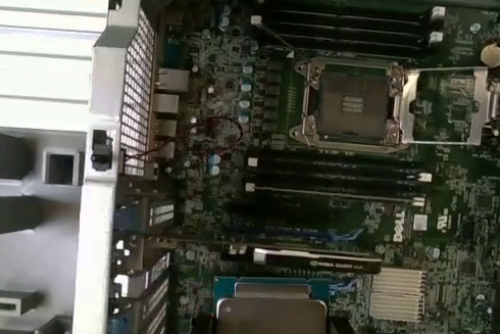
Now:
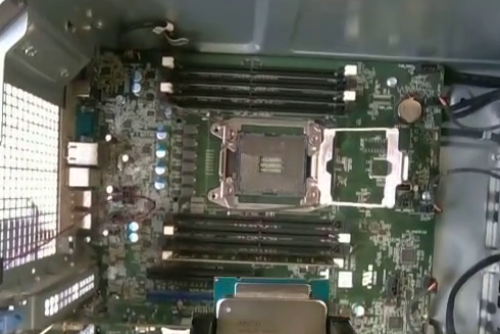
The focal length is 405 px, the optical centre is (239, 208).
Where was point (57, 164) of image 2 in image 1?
[150, 88]
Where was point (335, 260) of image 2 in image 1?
[415, 199]
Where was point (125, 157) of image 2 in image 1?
[210, 89]
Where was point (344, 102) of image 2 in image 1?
[428, 45]
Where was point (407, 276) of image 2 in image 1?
[481, 221]
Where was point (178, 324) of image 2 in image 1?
[271, 244]
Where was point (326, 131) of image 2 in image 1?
[409, 73]
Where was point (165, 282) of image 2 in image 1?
[242, 218]
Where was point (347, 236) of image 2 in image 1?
[428, 176]
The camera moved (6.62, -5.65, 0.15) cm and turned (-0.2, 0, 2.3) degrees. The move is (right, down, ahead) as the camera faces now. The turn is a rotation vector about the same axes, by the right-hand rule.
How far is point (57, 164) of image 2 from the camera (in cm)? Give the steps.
Match in image 1: (150, 88)
Lens distortion: small
With the camera's turn undone = (150, 88) rotated by (0.2, 0, -2.3) degrees = (145, 90)
Disparity in x = 145 - 57 = 88 px
Pixels from centre = 145 - 239 = -94 px
Depth = (focal length * move right - pixels from centre * move ahead) / disparity = (405 * 6.62 - (-94) * 0.15) / 88 = (2681.1 - (-14.1)) / 88 = 2695.2 / 88 = 30.6 cm
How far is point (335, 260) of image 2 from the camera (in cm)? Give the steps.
Match in image 1: (415, 199)
Lens distortion: small
With the camera's turn undone = (415, 199) rotated by (0.2, 0, -2.3) degrees = (414, 191)
Disparity in x = 414 - 335 = 79 px
Pixels from centre = 414 - 239 = 175 px
Depth = (focal length * move right - pixels from centre * move ahead) / disparity = (405 * 6.62 - 175 * 0.15) / 79 = (2681.1 - 26.25) / 79 = 2654.85 / 79 = 33.6 cm
